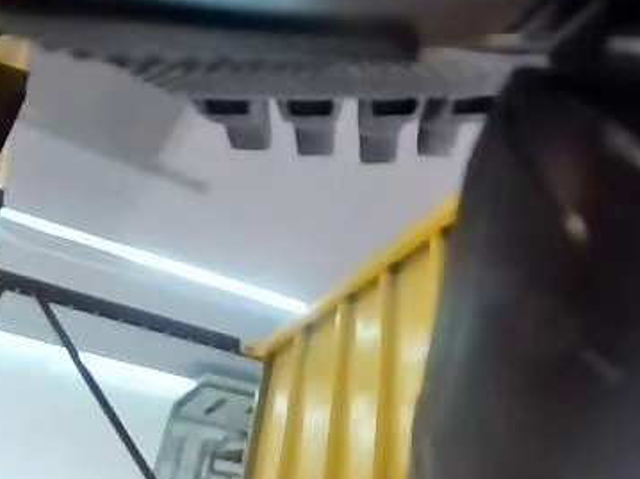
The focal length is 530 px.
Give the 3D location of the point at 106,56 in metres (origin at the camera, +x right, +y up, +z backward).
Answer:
(-0.025, 0.022, -0.063)

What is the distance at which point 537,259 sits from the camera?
55mm

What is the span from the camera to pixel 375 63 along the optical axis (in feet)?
0.216

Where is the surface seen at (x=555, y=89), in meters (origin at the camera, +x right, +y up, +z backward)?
(0.024, 0.015, -0.052)

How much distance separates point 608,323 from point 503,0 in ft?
0.112

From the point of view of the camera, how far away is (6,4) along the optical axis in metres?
0.058

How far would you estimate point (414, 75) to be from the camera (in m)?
0.069

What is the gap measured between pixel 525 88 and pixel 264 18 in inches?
1.15

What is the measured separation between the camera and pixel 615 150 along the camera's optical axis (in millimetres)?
47

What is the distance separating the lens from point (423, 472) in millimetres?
79

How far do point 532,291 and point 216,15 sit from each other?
1.78 inches

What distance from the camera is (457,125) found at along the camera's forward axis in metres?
0.118

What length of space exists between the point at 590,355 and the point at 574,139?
2.1 centimetres

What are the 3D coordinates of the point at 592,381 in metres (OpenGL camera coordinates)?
(0.027, -0.014, -0.053)

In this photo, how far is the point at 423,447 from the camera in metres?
0.078

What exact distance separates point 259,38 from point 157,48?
0.48 inches

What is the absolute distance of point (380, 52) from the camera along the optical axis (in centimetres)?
6.4
